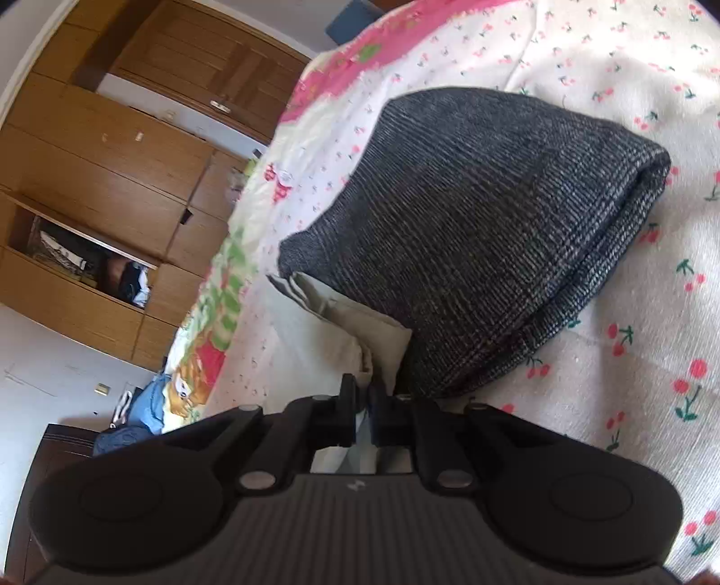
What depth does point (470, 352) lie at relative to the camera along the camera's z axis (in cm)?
13.4

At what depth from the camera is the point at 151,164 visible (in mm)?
1744

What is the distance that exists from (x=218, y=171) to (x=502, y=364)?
2229 mm

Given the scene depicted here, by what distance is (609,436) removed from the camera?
82mm

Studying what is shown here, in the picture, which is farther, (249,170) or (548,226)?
(249,170)

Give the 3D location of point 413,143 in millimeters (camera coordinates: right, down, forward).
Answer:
(40, -105, 205)

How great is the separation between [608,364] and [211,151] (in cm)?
230.7

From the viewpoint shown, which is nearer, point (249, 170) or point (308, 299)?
point (308, 299)

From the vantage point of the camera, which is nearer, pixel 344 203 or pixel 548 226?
pixel 548 226

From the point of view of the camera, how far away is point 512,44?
0.646 ft

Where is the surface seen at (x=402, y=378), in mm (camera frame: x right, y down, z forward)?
(21, 34, 144)

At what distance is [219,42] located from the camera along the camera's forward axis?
1.99 m

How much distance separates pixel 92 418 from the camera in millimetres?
1385

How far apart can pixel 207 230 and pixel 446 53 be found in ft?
6.85

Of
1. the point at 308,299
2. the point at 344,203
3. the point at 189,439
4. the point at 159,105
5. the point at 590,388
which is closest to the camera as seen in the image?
the point at 189,439

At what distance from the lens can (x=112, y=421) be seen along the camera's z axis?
1.41 m

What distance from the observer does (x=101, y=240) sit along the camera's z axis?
1503 millimetres

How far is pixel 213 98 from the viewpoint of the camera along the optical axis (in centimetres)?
217.0

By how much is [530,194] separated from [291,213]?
38.0 centimetres

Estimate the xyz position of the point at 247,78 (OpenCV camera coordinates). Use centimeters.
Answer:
(-88.0, -182.1, 222.3)

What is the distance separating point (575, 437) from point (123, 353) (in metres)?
2.67

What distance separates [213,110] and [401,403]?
2863mm

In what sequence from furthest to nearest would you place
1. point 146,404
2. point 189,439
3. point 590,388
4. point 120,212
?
point 120,212
point 146,404
point 590,388
point 189,439
